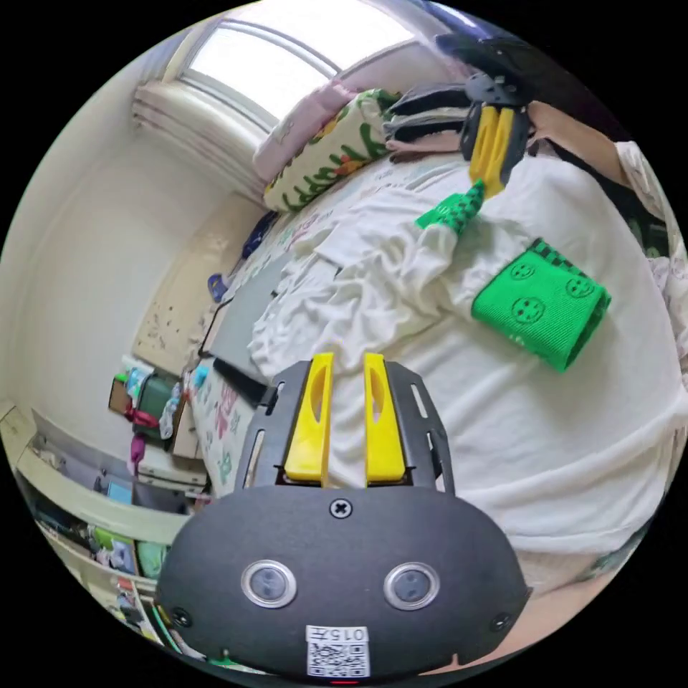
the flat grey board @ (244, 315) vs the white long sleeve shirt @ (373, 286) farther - The flat grey board.
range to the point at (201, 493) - 1.580 meters.
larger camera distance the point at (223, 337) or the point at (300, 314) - The point at (223, 337).
